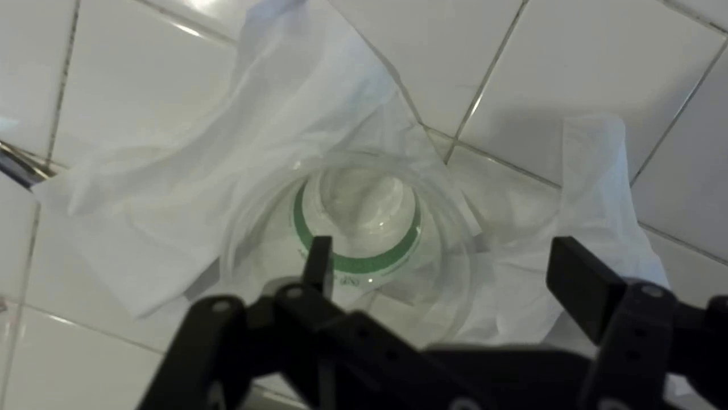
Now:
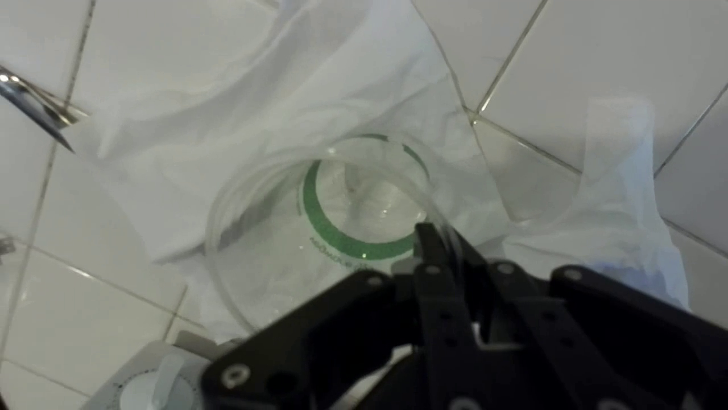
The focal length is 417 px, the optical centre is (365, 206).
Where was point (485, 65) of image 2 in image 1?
[459, 93]
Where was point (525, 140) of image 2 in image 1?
[504, 160]
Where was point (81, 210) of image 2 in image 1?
[71, 264]
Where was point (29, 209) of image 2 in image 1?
[18, 267]
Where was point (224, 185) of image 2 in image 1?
[213, 230]
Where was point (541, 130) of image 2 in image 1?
[519, 150]
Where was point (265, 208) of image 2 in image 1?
[255, 249]
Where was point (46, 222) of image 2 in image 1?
[36, 279]
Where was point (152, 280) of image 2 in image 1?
[149, 326]
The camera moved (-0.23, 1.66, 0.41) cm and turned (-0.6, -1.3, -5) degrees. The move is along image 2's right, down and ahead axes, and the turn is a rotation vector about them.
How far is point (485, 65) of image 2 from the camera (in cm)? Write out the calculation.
In image 1: (459, 93)
Lens distortion: small
Corrected for the turn = (459, 93) rotated by (0.6, 1.3, 5) degrees = (479, 97)
Parallax in y = 97 - 65 = 32 px
Pixels from centre = 97 - 206 = -109 px
Depth = (focal length × move down - pixels from centre × move ahead) / parallax = (417 × 1.66 - (-109) × 0.41) / 32 = (692.22 - (-44.69)) / 32 = 736.91 / 32 = 23.0 cm
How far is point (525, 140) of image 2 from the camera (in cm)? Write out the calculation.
In image 1: (504, 160)
Lens distortion: small
Corrected for the turn = (504, 160) rotated by (0.6, 1.3, 5) degrees = (518, 168)
Parallax in y = 168 - 140 = 28 px
Pixels from centre = 168 - 206 = -38 px
Depth = (focal length × move down - pixels from centre × move ahead) / parallax = (417 × 1.66 - (-38) × 0.41) / 28 = (692.22 - (-15.58)) / 28 = 707.8 / 28 = 25.3 cm
